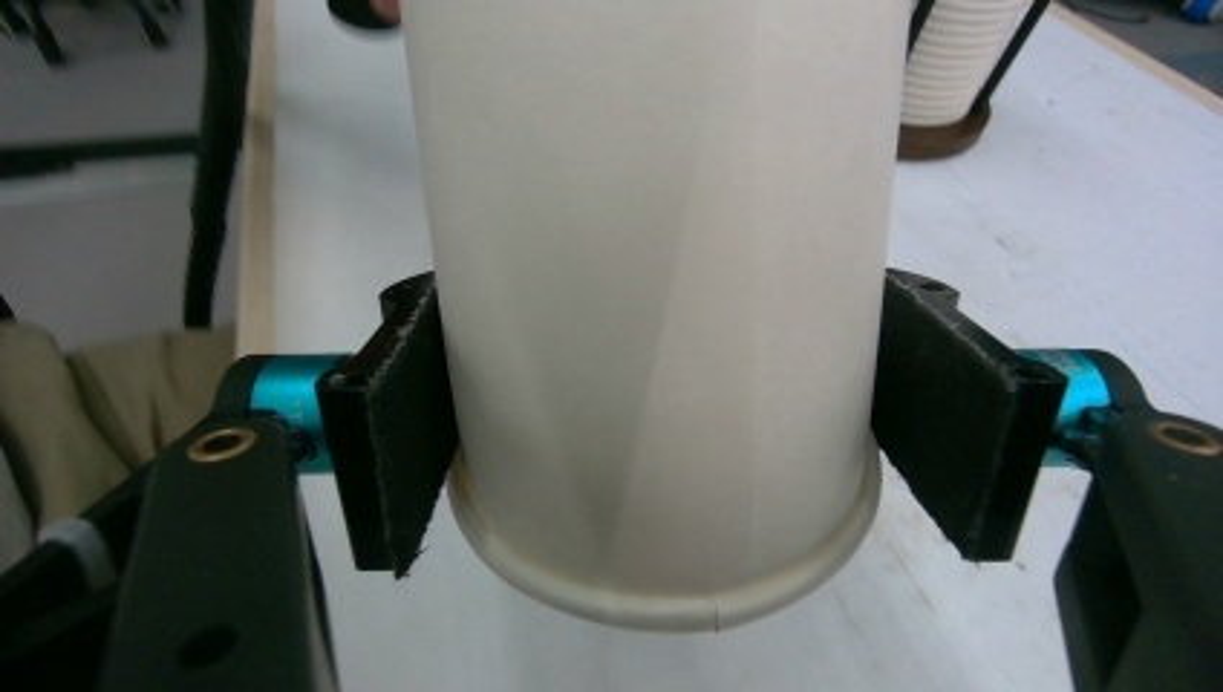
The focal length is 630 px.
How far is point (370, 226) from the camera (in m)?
0.26
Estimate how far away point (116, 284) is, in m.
1.00
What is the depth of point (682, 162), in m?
0.07
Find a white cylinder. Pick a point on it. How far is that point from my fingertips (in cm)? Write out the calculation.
Where the fingertips would meet: at (659, 393), depth ≈ 11.2 cm
White cylinder: at (656, 136), depth ≈ 6.5 cm
Forward = object depth − fingertip depth = 6.5 − 11.2 = -4.7 cm
Right of the fingertips ≈ -0.4 cm
Down from the fingertips ≈ -3.0 cm
Total distance = √(forward² + right² + down²) = √((-4.7)² + (-0.4)² + (-3.0)²) = 5.6 cm
